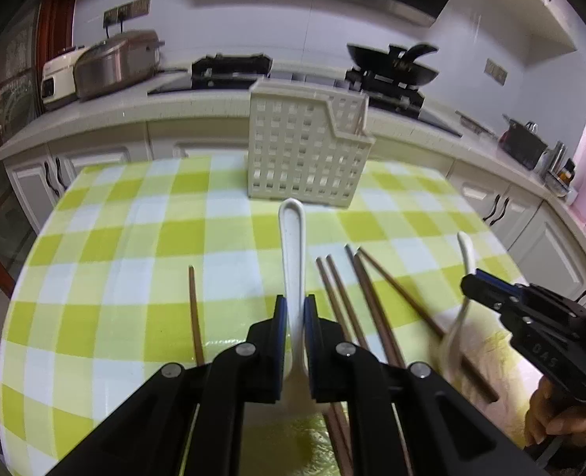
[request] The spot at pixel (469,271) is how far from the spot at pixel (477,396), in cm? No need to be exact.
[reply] Around 14 centimetres
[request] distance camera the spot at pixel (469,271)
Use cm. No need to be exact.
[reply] Around 16 centimetres
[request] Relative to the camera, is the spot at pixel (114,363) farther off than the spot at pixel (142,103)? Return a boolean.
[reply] False
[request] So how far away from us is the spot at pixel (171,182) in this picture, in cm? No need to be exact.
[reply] Around 33 centimetres
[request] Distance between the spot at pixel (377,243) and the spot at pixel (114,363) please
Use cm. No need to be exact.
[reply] Around 32 centimetres
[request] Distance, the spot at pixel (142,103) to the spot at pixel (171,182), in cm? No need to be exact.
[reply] Around 22 centimetres
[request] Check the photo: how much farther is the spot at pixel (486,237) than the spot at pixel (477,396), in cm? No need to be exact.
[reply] Around 20 centimetres
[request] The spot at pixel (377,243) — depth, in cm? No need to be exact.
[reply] Around 29 centimetres
